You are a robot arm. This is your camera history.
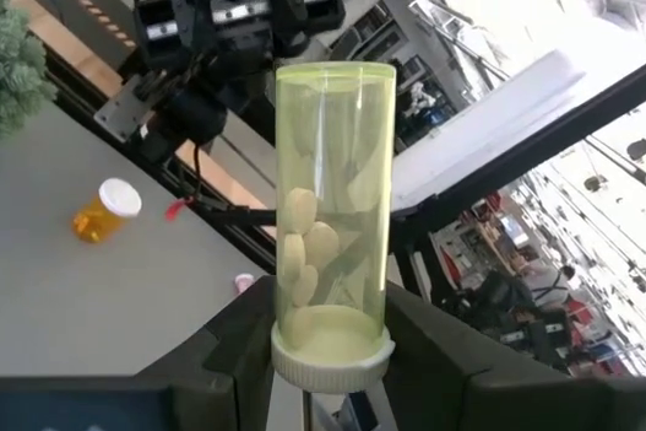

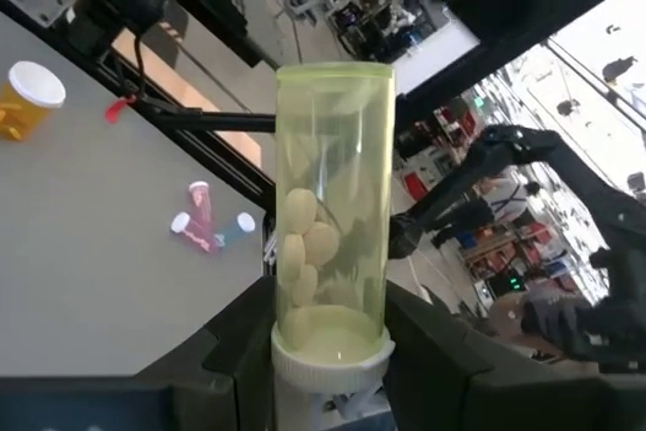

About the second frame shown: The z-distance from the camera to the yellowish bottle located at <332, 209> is 7.7 centimeters.
